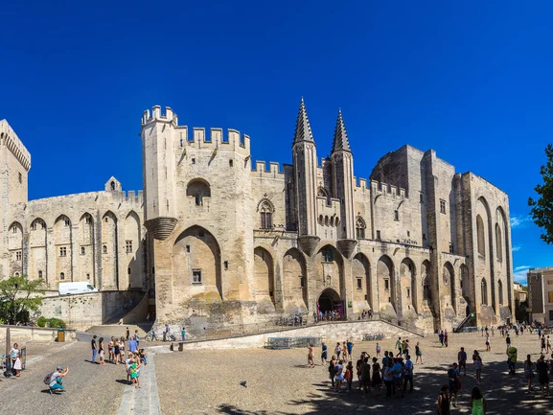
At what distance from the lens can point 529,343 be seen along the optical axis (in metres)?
41.0

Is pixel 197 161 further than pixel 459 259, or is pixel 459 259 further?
pixel 459 259

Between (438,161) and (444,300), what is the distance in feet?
49.1

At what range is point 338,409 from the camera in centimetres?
1815

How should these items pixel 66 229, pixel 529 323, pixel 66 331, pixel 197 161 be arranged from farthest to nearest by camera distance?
pixel 529 323
pixel 66 229
pixel 197 161
pixel 66 331

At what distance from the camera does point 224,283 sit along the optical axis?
130 ft

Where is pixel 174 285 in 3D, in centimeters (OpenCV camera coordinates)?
(-719, 550, 3866)

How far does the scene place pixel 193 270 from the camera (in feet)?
129

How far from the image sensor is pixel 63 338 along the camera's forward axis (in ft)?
110

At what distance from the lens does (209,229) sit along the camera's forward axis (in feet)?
131

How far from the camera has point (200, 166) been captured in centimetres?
4060

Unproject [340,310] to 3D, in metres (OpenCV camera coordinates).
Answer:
(5.50, 8.79, 46.78)

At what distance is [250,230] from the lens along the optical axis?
4197 cm

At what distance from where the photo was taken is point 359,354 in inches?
1300

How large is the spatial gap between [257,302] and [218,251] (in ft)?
17.2

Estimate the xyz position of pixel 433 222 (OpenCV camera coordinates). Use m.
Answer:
(16.47, 1.61, 57.20)

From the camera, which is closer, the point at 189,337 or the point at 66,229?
the point at 189,337

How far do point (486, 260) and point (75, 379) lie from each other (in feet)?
171

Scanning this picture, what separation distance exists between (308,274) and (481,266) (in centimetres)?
2649

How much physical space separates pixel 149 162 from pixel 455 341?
89.9ft

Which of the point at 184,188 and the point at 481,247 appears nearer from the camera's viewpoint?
the point at 184,188

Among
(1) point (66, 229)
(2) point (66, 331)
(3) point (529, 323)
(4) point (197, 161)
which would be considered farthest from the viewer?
(3) point (529, 323)

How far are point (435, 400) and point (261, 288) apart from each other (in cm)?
2468
